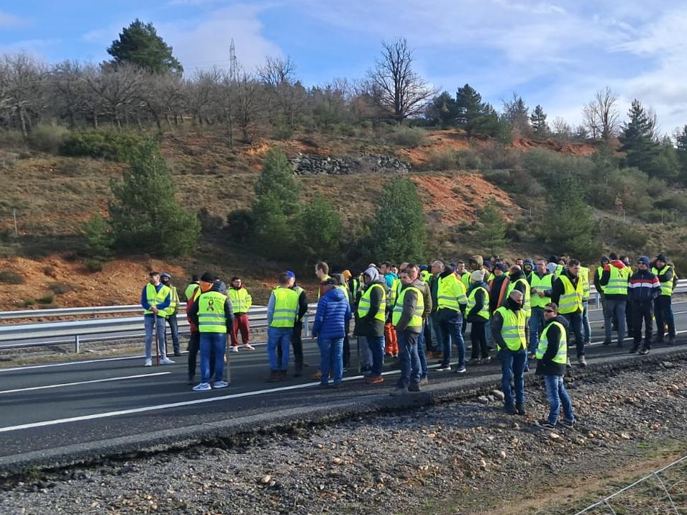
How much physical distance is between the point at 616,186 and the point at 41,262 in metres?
48.7

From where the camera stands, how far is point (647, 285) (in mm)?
13728

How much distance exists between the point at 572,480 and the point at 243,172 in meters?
46.3

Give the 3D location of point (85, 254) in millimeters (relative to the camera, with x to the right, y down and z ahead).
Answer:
(-12460, -154, 34368)

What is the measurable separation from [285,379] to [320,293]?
1.75m

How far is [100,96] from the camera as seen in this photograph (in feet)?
202

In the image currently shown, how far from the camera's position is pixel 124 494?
22.2 ft

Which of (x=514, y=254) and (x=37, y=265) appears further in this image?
(x=514, y=254)

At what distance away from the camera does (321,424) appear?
911cm

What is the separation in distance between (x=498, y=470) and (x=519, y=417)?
61.3 inches

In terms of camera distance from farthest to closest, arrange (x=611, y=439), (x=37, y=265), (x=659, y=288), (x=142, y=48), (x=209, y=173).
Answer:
(x=142, y=48)
(x=209, y=173)
(x=37, y=265)
(x=659, y=288)
(x=611, y=439)

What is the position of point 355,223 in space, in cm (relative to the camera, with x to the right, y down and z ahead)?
(70, -195, 4062)

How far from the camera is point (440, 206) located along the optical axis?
52.5 metres

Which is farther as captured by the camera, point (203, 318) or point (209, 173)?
point (209, 173)

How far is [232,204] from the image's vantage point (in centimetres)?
4374

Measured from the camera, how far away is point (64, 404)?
399 inches

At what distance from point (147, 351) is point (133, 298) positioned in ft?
59.5

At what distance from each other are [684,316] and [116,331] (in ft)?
53.8

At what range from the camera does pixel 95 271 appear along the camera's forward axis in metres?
33.2

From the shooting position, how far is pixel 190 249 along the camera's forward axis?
35238 mm

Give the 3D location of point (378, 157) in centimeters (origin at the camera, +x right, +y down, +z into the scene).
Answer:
(308, -894, 6355)

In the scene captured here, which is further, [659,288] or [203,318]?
[659,288]

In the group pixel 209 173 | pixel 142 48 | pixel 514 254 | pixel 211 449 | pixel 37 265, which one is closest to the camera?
pixel 211 449
